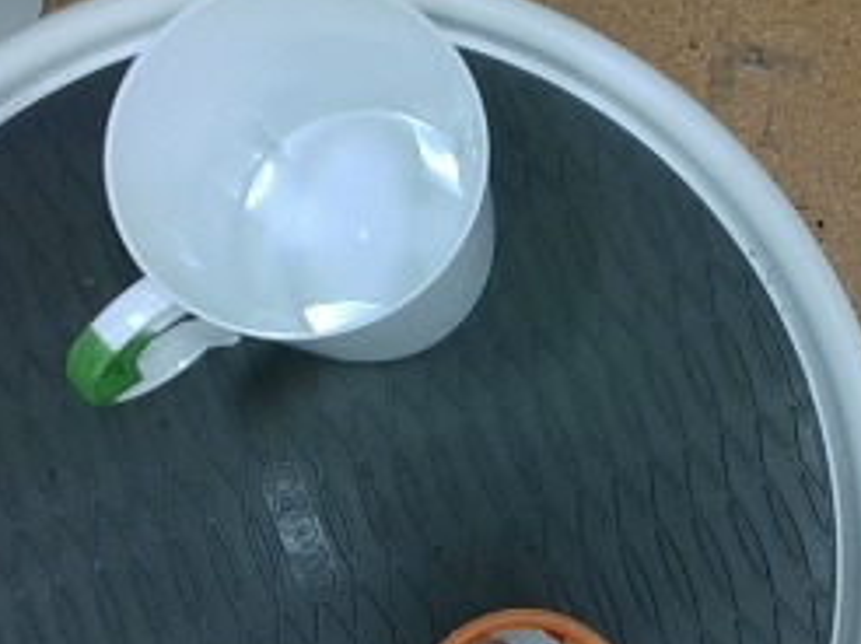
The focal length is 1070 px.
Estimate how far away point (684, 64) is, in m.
0.479
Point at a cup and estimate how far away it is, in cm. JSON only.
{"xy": [295, 159], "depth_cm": 27.3}
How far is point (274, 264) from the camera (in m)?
0.269
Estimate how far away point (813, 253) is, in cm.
27.3
